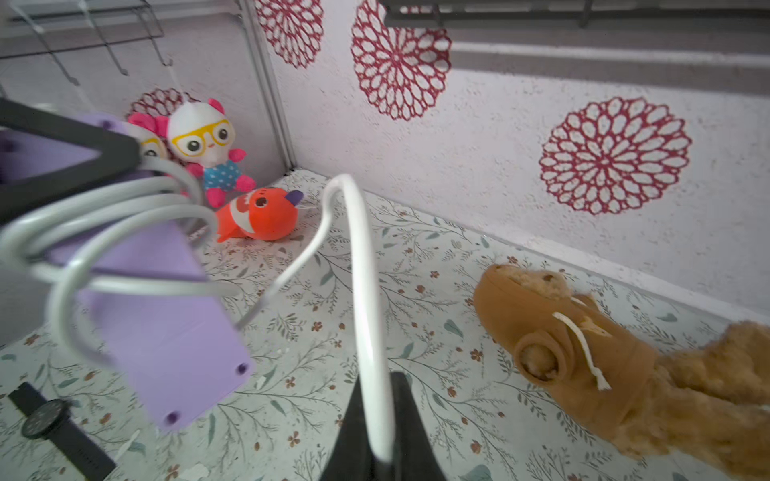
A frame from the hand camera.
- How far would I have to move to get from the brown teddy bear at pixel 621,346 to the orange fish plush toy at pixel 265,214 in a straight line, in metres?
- 0.537 m
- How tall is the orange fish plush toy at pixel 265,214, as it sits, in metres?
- 0.096 m
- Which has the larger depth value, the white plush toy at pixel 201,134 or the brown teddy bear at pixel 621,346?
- the white plush toy
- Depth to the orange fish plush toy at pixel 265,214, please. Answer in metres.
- 0.500 m
